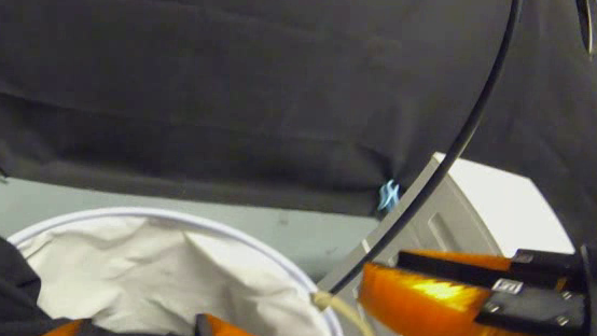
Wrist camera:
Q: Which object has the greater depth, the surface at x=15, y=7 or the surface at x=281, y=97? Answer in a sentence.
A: I think the surface at x=281, y=97.
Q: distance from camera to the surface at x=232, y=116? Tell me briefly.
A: About 910 millimetres from the camera.
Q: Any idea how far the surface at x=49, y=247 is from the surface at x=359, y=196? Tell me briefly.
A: About 1127 millimetres apart.
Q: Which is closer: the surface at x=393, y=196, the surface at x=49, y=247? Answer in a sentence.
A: The closer one is the surface at x=49, y=247.
